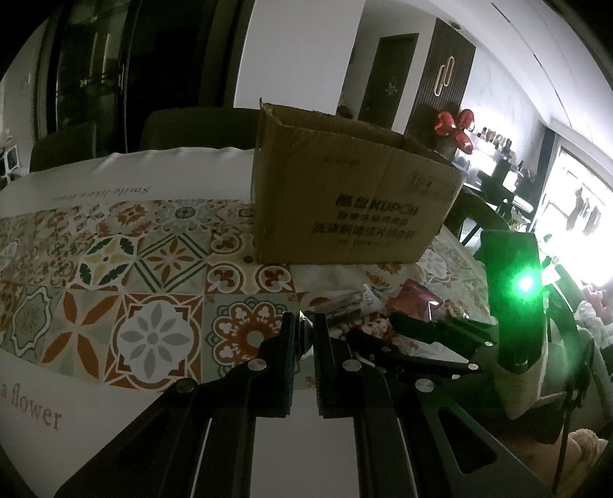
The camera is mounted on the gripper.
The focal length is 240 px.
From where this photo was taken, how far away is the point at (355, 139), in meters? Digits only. 0.171
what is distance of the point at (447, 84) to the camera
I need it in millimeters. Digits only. 1602
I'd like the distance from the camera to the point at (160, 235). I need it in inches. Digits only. 10.2
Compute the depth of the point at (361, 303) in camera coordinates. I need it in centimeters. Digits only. 22.2
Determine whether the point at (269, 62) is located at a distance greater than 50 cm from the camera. yes
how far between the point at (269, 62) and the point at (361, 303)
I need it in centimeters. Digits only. 132.0
